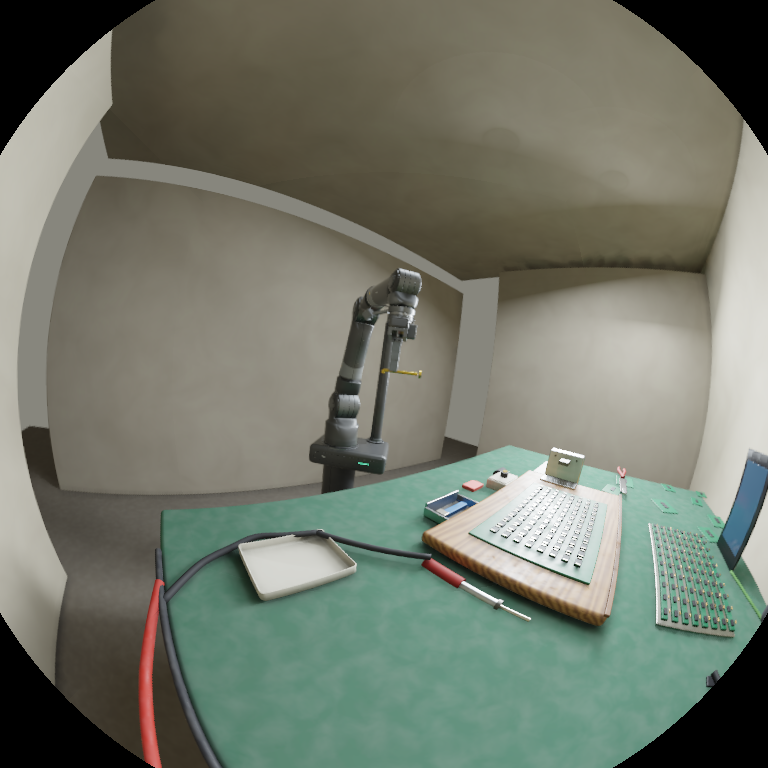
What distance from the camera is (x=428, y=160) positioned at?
1.329 meters

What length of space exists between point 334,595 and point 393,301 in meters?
0.679

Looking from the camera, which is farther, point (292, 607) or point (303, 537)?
point (303, 537)

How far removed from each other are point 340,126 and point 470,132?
75.9cm

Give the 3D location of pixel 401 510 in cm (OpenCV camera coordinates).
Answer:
(5.7, 41.0, 80.7)

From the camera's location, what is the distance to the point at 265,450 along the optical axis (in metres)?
2.066

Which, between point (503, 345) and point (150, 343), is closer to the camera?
point (150, 343)

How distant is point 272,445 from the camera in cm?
210.4

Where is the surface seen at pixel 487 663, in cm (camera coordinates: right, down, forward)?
(17.0, 46.0, 24.6)

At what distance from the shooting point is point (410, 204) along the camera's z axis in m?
1.922

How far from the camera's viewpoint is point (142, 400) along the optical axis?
1.365m

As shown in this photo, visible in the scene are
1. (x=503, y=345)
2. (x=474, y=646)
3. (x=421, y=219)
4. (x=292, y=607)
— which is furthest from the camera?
(x=503, y=345)

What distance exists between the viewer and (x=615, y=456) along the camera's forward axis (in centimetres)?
174.5

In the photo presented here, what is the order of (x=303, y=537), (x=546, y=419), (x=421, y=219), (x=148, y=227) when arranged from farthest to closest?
1. (x=546, y=419)
2. (x=421, y=219)
3. (x=148, y=227)
4. (x=303, y=537)

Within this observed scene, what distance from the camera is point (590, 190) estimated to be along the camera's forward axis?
1.096m

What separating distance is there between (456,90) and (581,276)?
6.996ft

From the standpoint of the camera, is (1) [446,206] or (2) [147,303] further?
(1) [446,206]

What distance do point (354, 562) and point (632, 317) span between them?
110.10 inches

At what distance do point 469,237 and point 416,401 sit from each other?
1.943 meters

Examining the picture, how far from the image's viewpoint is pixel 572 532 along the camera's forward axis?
0.581 metres

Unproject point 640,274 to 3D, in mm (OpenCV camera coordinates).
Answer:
(2405, -1027, 1554)

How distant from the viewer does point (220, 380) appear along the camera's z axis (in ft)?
5.781

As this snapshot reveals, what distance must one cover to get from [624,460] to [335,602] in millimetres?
2608
